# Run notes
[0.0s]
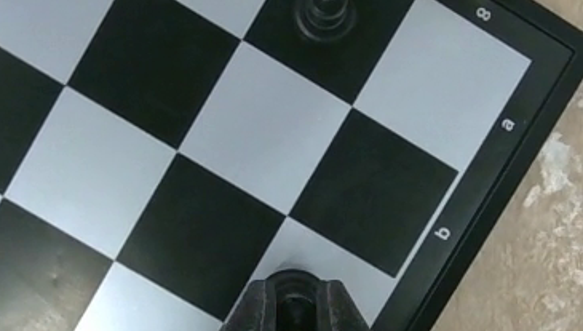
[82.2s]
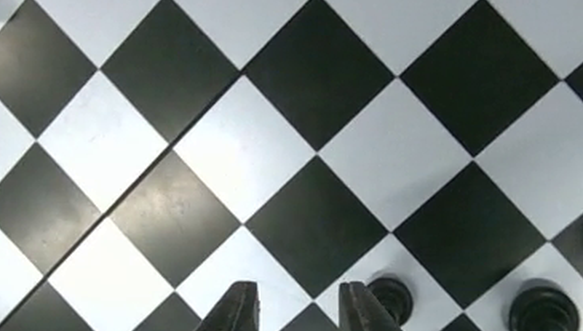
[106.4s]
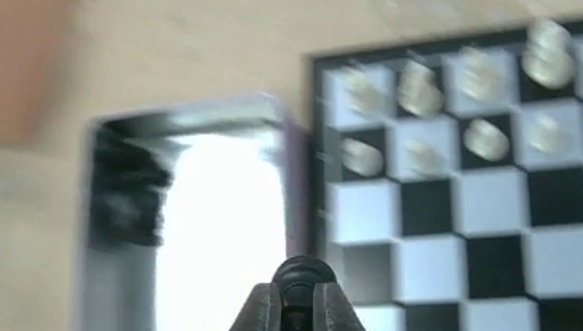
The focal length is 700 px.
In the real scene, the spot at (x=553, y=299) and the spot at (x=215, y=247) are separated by 0.183 meters, point to point.
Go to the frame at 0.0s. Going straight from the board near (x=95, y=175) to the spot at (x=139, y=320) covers 0.038 meters.
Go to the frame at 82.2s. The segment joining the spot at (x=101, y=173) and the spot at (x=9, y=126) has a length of 0.034 meters.
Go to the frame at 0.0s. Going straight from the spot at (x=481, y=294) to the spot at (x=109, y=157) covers 0.107 meters.
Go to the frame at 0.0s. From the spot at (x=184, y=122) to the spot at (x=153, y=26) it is 0.024 meters.
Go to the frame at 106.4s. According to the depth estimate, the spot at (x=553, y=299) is 0.317 meters from the camera.
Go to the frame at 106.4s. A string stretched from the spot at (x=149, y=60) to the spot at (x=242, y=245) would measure 0.141 meters.
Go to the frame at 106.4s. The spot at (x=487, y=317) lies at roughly 0.323 meters from the camera.
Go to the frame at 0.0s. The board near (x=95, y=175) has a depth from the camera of 0.173 meters.
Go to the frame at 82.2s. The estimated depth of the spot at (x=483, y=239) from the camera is 0.196 meters.
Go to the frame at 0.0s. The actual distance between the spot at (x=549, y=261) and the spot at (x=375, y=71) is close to 0.074 meters.
